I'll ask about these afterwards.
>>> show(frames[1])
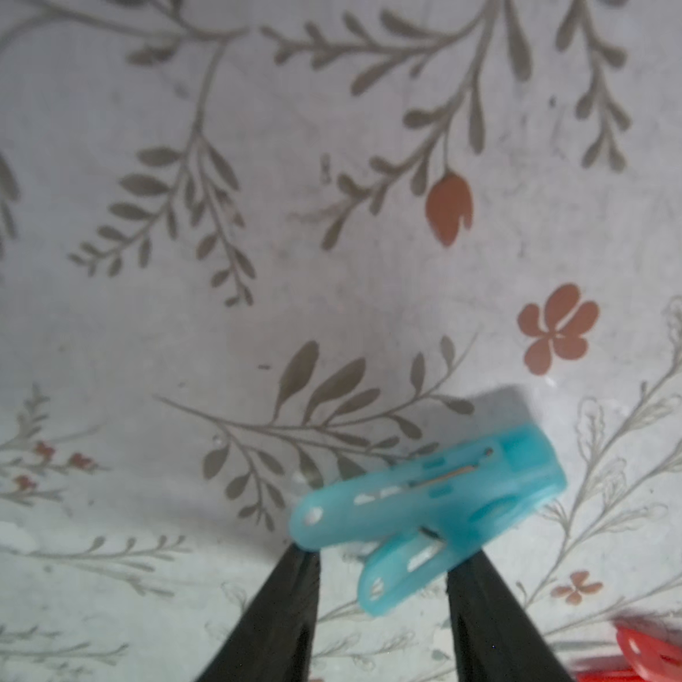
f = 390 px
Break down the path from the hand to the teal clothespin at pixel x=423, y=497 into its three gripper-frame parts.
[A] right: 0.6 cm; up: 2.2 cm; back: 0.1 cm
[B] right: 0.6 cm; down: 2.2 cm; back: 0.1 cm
A

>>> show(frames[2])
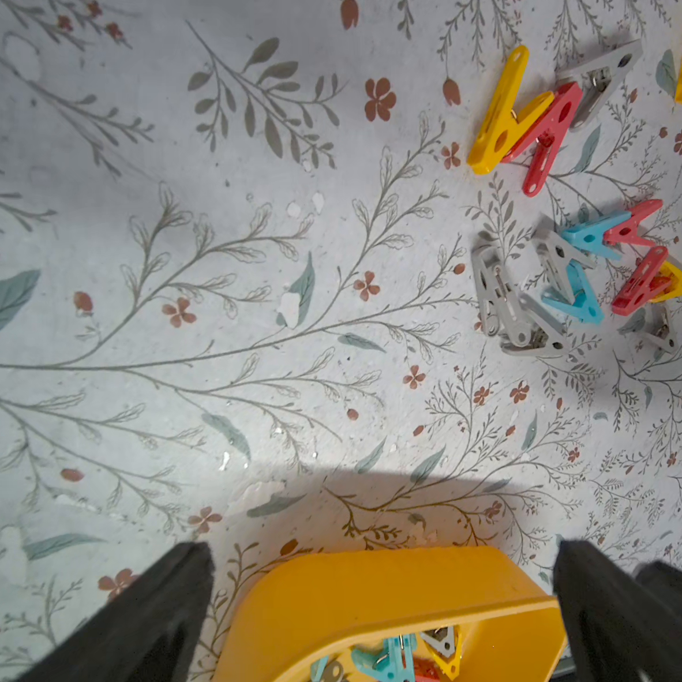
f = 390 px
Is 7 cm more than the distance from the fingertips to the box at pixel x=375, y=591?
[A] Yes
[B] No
B

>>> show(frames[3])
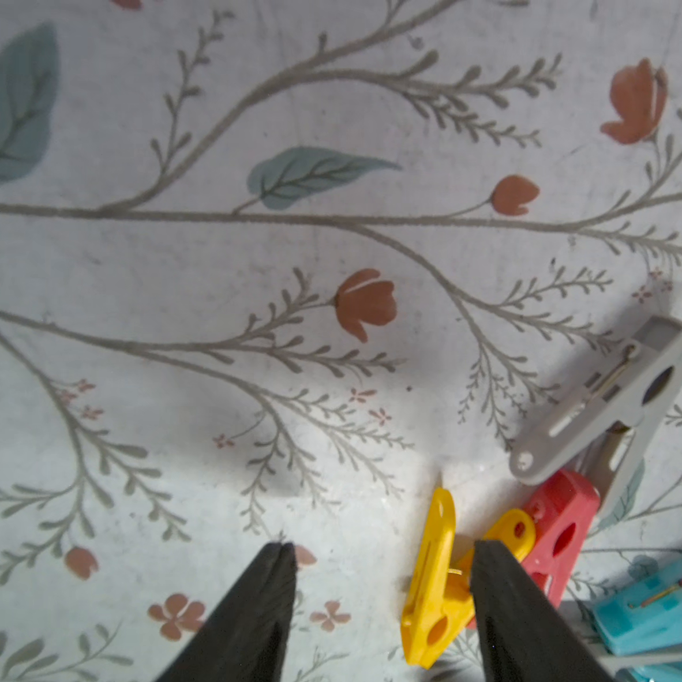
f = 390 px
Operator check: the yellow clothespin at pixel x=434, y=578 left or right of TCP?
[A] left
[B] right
B

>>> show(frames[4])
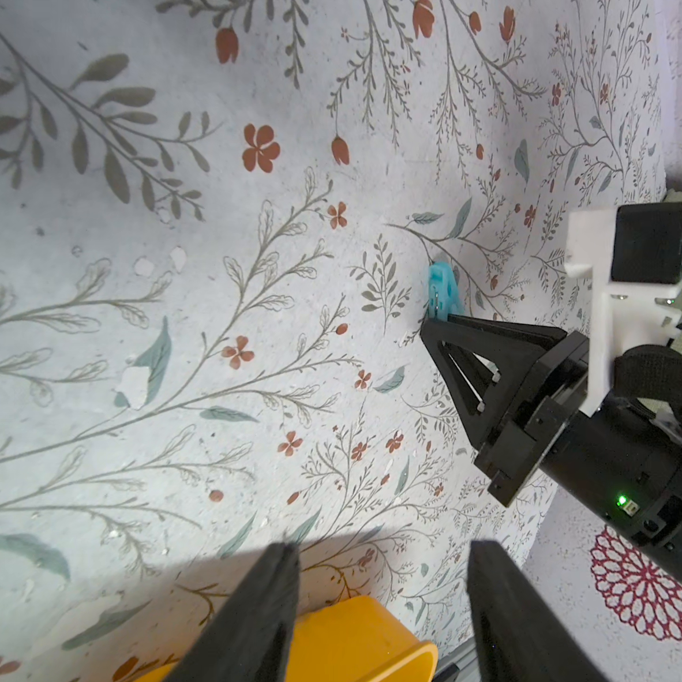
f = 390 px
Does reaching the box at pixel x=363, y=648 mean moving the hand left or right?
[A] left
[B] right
A

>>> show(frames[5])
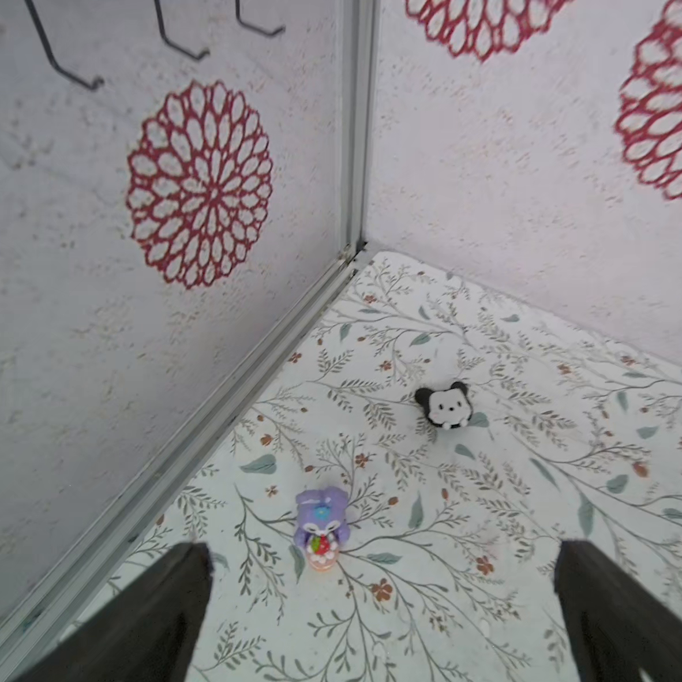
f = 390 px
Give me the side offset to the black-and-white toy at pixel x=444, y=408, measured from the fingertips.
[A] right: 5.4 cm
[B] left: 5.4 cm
A

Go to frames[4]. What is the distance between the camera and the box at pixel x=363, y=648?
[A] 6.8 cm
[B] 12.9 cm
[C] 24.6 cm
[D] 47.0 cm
C

